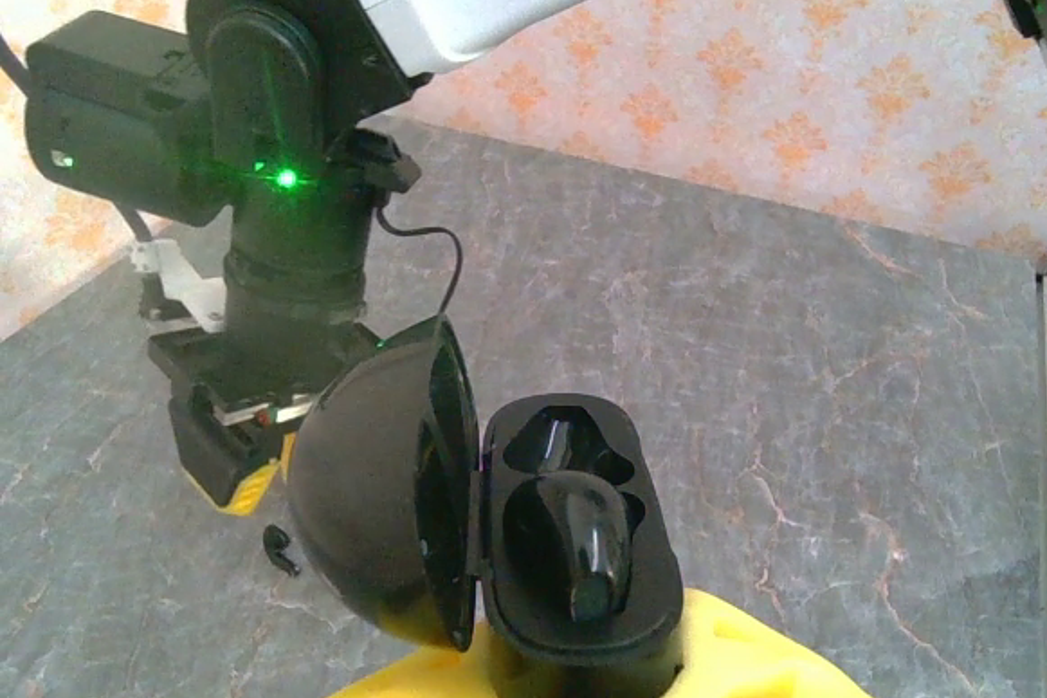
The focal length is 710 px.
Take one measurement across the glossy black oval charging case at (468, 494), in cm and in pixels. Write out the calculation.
Physical size: about 4.5 cm
Edge pixels: (334, 386), (676, 662)
Size in pixels = sqrt((676 - 334)^2 + (662 - 386)^2) = 439 px
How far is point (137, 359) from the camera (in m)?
0.506
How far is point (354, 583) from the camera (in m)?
0.062
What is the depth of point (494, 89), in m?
0.749
